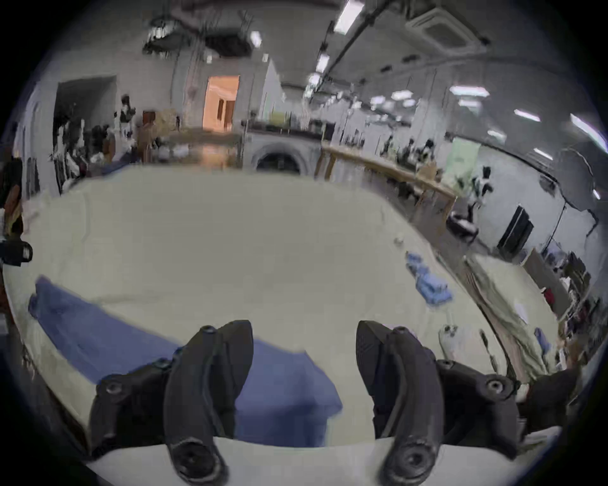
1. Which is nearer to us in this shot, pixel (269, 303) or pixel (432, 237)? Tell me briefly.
Pixel (269, 303).
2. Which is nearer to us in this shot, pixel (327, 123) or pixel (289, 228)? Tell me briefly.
Pixel (289, 228).
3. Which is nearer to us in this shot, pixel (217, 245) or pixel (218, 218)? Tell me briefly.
Pixel (217, 245).
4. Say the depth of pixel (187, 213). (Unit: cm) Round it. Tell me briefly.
The camera is 45 cm from pixel (187, 213).
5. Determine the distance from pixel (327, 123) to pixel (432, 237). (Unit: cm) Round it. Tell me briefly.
That's roughly 627 cm.
